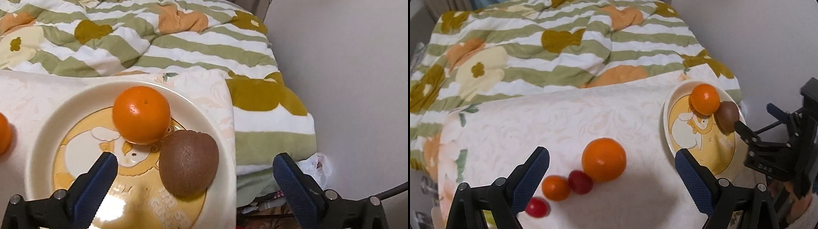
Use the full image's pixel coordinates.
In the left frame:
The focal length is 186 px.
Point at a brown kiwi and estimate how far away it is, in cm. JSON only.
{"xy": [188, 163], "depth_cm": 14.8}
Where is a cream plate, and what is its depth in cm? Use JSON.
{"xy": [43, 149], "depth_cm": 13.7}
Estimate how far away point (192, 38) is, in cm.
67.8
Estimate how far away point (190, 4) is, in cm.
85.7
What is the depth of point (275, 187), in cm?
51.0
